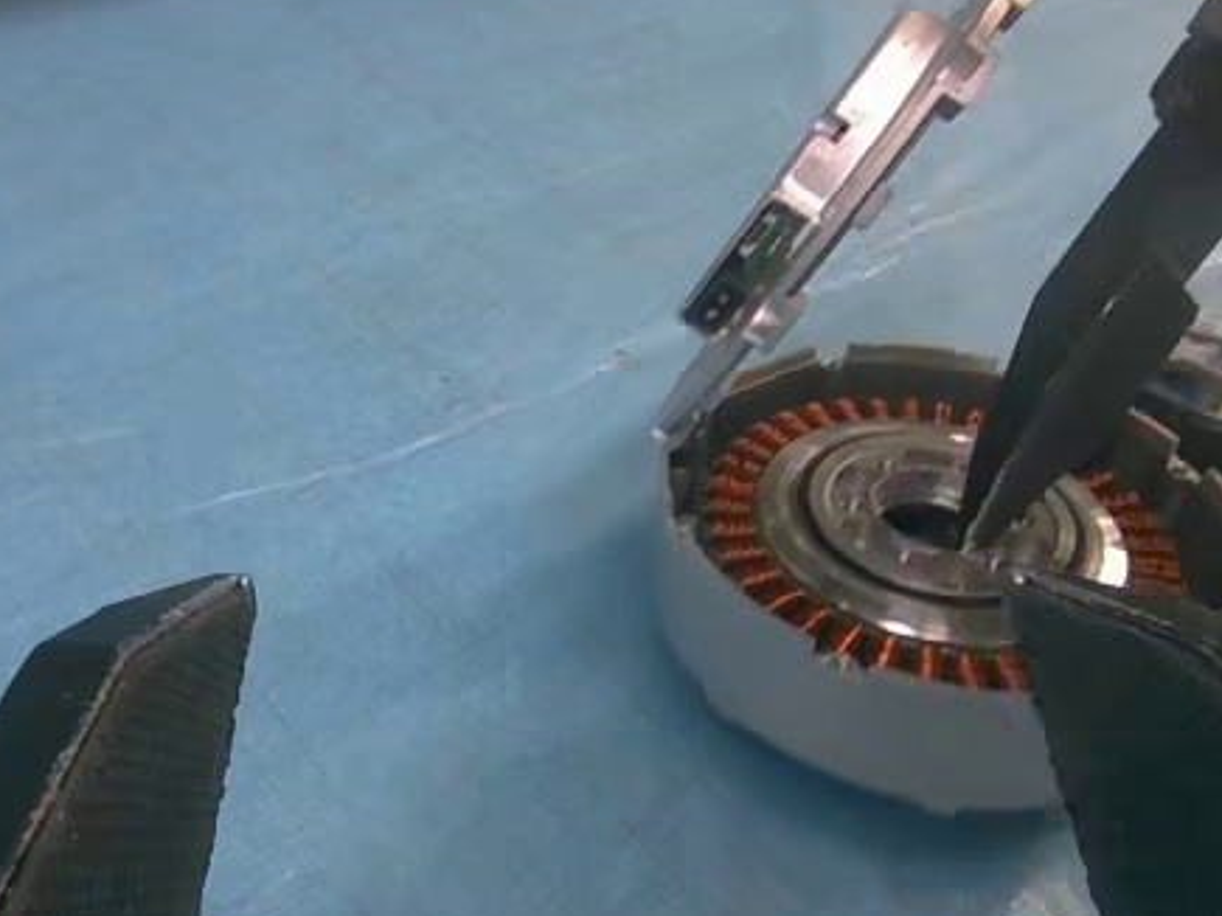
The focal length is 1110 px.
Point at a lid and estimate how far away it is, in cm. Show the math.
Location: (928, 68)
Opposite edges: (812, 131), (889, 193)
Span in pixels = √((889 − 812)² + (193 − 131)²) = 99 px
Actual span ≈ 1.4 cm
Depth = focal length × actual span ÷ span in pixels = 1110 × 1.4 ÷ 99 = 15.7 cm
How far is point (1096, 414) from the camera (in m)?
0.165
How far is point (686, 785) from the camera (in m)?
0.177
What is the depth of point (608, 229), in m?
0.294
